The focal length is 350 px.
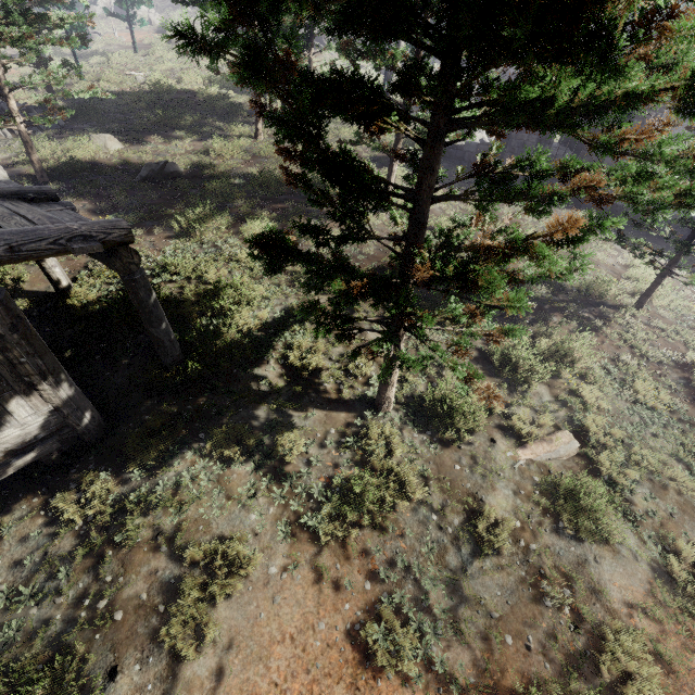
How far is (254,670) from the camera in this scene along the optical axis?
4.53 meters

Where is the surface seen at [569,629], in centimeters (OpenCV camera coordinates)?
(336, 426, 525)

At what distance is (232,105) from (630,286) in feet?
80.4

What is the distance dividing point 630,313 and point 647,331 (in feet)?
3.16

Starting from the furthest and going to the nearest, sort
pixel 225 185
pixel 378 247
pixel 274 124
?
pixel 225 185 > pixel 378 247 > pixel 274 124

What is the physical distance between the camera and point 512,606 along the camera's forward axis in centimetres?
544

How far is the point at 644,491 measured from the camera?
287 inches

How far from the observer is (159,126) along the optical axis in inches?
761

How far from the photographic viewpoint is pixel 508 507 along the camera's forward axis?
6508 millimetres

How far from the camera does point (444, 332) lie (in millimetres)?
9914

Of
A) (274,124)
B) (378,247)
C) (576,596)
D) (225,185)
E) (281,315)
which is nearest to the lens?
(274,124)

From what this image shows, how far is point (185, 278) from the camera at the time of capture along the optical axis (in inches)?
416

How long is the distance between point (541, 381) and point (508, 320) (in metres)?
2.41

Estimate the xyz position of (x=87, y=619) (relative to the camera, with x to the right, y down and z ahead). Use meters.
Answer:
(-3.56, 3.72, 4.76)

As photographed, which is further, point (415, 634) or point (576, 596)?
point (576, 596)

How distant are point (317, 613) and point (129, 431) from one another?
4613mm

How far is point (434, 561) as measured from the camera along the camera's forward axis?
19.1ft

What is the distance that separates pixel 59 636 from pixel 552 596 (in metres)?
7.18

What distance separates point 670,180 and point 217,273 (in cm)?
1009

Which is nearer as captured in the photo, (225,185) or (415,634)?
(415,634)

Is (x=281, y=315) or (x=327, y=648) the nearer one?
(x=327, y=648)

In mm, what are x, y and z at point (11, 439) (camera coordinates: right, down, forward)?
(-5372, 1467, 5555)

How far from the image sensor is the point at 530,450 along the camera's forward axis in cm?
750
